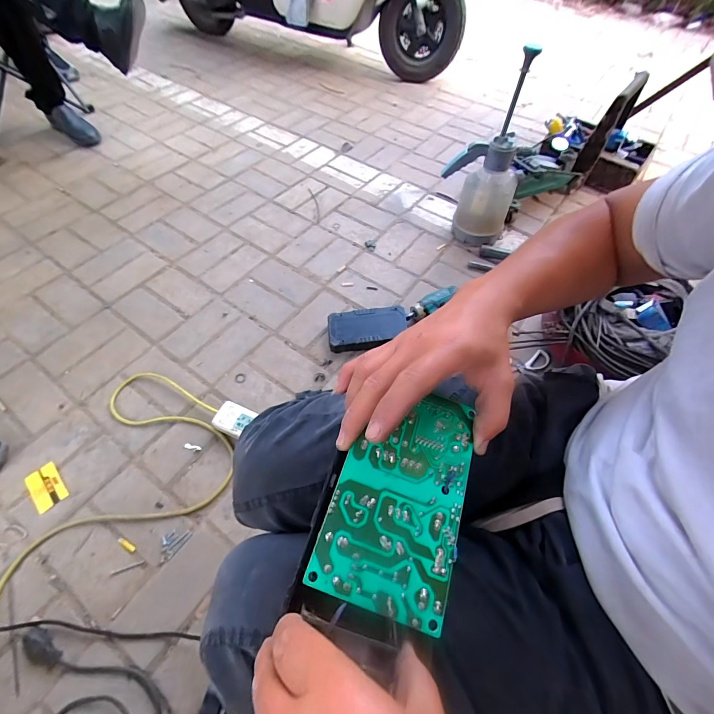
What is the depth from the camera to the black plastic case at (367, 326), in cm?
86.1
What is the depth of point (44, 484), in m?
0.66
